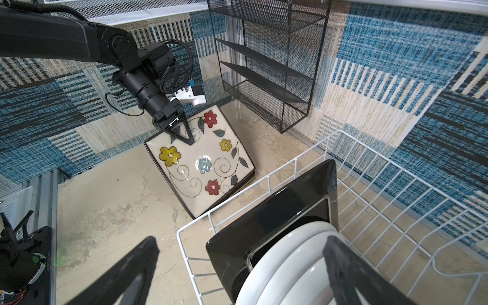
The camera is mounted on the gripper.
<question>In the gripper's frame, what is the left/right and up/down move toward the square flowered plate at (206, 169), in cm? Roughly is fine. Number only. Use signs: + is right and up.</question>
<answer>[-9, -16]</answer>
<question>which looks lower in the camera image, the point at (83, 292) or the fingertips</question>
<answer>the point at (83, 292)</answer>
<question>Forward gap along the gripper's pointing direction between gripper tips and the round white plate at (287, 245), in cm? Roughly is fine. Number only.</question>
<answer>8</answer>
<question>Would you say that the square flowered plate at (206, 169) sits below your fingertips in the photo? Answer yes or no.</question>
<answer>no</answer>
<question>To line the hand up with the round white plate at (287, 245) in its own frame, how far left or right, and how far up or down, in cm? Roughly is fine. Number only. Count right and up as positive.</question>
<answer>[6, -11]</answer>
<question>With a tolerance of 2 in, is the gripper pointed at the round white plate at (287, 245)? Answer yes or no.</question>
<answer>no</answer>
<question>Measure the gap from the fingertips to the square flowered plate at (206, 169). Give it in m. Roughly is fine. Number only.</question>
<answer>0.37</answer>
